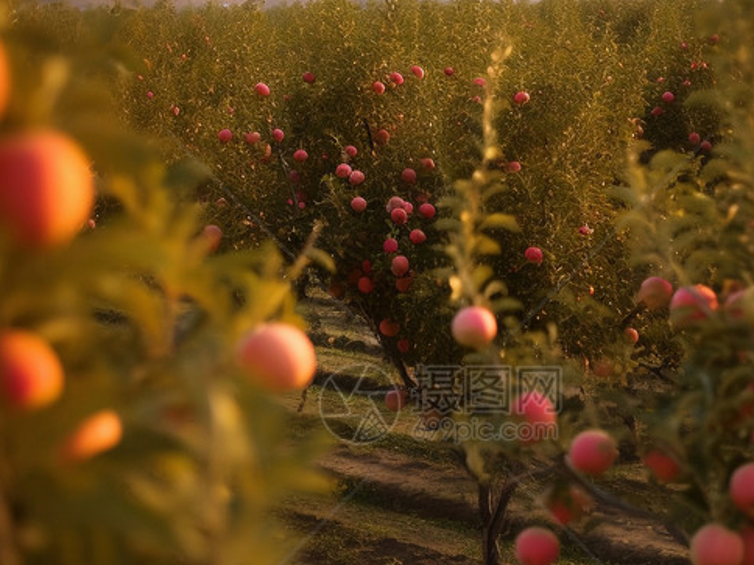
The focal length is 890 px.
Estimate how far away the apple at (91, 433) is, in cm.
78.3
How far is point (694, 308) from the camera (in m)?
2.084
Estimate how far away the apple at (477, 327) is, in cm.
208.5
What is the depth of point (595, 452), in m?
2.086
